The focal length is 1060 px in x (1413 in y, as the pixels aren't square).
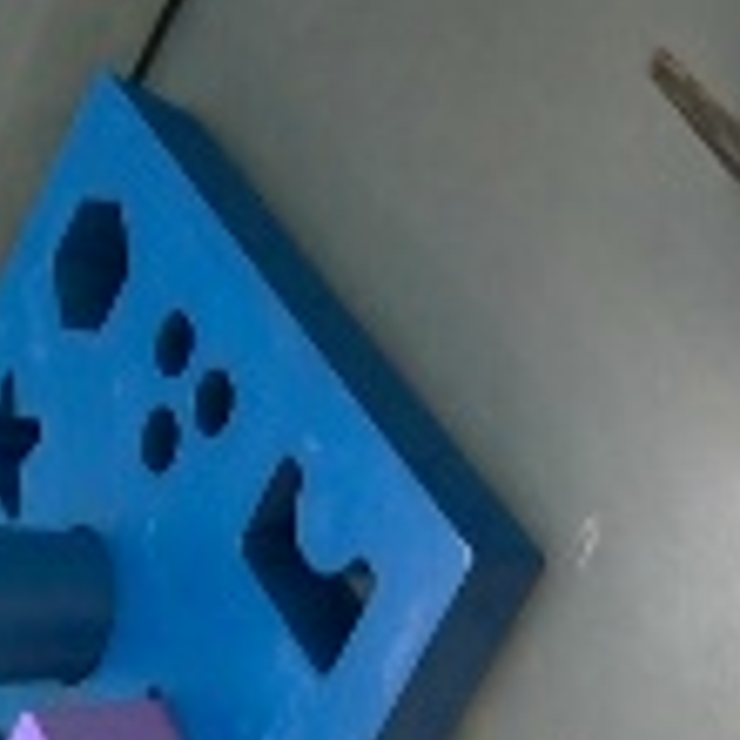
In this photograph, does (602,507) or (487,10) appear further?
(487,10)

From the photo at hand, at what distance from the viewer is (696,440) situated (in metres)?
0.330

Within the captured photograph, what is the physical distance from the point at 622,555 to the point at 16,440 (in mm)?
268

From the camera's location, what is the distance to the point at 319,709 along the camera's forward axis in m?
0.343

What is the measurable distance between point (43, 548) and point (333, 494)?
107mm

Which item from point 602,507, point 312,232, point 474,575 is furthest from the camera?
point 312,232

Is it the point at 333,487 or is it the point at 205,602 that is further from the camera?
the point at 205,602

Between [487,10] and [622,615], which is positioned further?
[487,10]

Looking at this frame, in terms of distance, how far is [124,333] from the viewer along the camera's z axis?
0.413 meters

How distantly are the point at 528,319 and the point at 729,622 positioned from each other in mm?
105

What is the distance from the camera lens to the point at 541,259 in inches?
14.55

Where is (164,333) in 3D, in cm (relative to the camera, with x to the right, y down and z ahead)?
(-7.4, -1.1, 40.5)

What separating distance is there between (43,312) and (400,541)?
0.608 ft

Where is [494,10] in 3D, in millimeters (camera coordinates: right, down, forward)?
(47, -102, 392)

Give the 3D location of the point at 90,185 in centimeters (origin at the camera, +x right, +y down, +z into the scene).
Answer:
(-10.9, -5.5, 43.5)

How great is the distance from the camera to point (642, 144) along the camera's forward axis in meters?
0.351

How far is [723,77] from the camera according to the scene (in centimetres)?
33.7

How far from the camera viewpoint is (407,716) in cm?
33.7

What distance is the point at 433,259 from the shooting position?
39.6cm

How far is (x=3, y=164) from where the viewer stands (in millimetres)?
501

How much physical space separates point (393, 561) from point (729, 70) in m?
0.163

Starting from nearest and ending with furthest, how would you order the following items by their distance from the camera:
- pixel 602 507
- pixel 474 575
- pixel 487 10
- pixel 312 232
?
pixel 474 575 → pixel 602 507 → pixel 487 10 → pixel 312 232

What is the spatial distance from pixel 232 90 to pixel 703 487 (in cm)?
24.6
